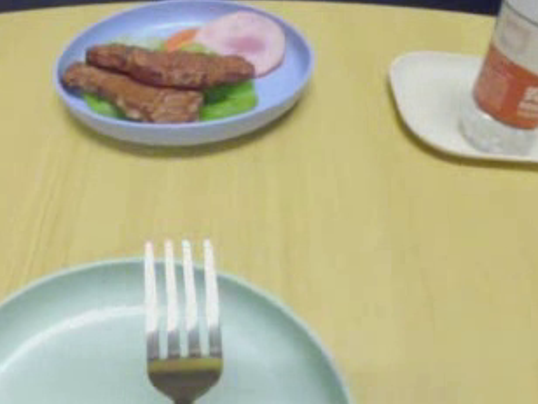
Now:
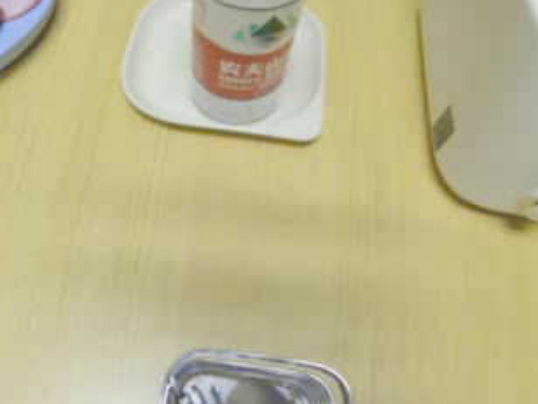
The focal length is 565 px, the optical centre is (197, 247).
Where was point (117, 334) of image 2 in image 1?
[500, 343]
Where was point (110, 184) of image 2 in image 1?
[435, 212]
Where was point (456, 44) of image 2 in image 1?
out of view
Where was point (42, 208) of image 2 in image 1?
[380, 236]
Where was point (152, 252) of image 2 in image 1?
[499, 266]
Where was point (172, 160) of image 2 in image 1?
[476, 189]
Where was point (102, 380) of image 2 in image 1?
[502, 388]
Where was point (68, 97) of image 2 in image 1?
[356, 140]
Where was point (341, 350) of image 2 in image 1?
out of view
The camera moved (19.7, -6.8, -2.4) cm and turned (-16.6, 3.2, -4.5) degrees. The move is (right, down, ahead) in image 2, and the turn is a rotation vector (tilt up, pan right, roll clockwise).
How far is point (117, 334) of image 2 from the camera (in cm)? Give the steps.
Match in image 1: (500, 343)
Lens distortion: too large to triangulate
Depth by eye ~ 31.9 cm
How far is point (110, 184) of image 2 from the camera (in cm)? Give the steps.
Match in image 1: (435, 212)
Lens distortion: too large to triangulate
Depth by eye ~ 35.7 cm
